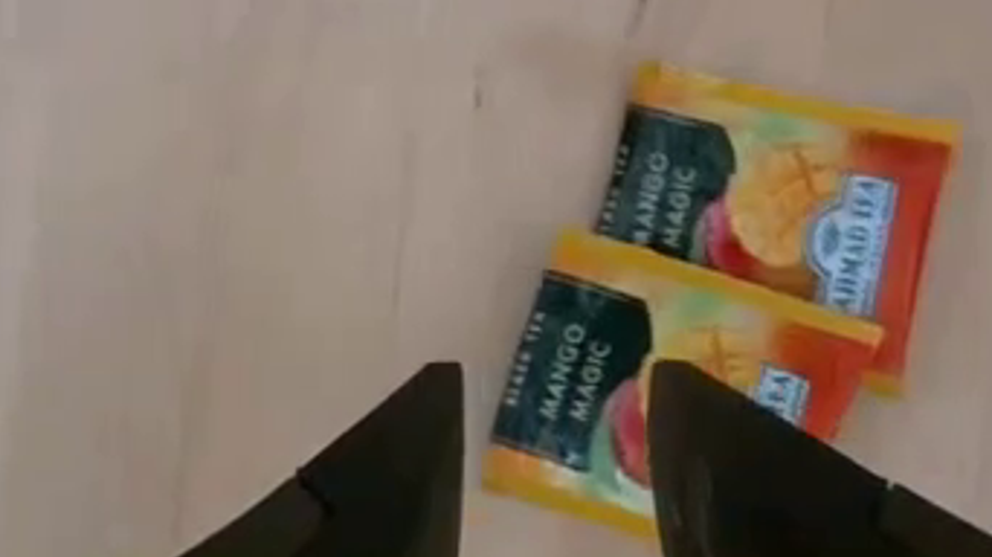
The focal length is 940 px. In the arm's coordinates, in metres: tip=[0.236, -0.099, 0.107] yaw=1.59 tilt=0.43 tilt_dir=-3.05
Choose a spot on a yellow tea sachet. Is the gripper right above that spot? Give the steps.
Yellow tea sachet: at (773, 187)
Going straight down, the gripper lands at: (504, 361)
Gap right in the picture ≈ 0.062 m
Gap up in the picture ≈ 0.040 m
Picture right, in the arm's axes = (cos(yaw), sin(yaw)) = (cos(1.59), sin(1.59)) = (-0.019, 1.000)
Picture up, in the arm's axes = (-sin(yaw), cos(yaw)) = (-1.000, -0.019)
Move = gap right · picture right + gap up · picture up = 0.062 · (-0.019, 1.000) + 0.040 · (-1.000, -0.019) = (-0.041, 0.061) m
Target = tip + move = (0.236, -0.099) + (-0.041, 0.061) = (0.195, -0.038) m
Length of the move = √((-0.041)² + 0.061²) = 0.073 m
Lined up (within 0.02 m)? 0.073 ≥ 0.02, so no
